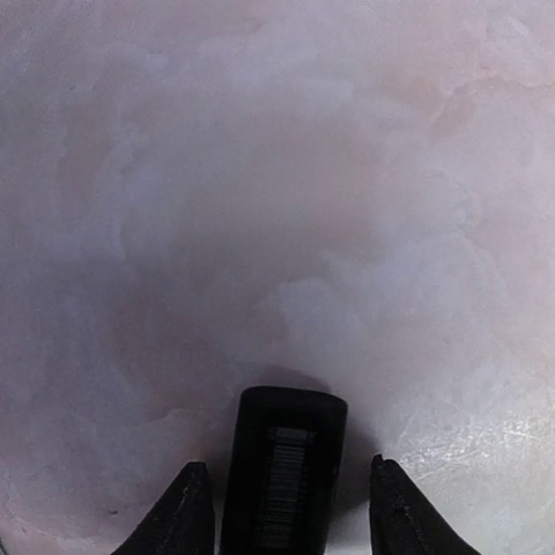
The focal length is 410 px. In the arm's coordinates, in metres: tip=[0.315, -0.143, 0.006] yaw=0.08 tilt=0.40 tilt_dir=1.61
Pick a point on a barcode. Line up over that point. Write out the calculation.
Barcode: at (286, 468)
Going straight down, the gripper lands at: (291, 480)
Gap right in the picture ≈ 0.000 m
Gap up in the picture ≈ 0.008 m
Picture right, in the arm's axes = (cos(yaw), sin(yaw)) = (cos(0.08), sin(0.08)) = (0.997, 0.080)
Picture up, in the arm's axes = (-sin(yaw), cos(yaw)) = (-0.080, 0.997)
Move = gap right * picture right + gap up * picture up = 0.000 * (0.997, 0.080) + 0.008 * (-0.080, 0.997) = (-0.001, 0.008) m
New position = tip + move = (0.315, -0.143) + (-0.001, 0.008) = (0.314, -0.135) m
Distance to move = sqrt((-0.001)^2 + 0.008^2) = 0.008 m
Lined up to begin with (within 0.02 m)? 0.008 < 0.02, so yes
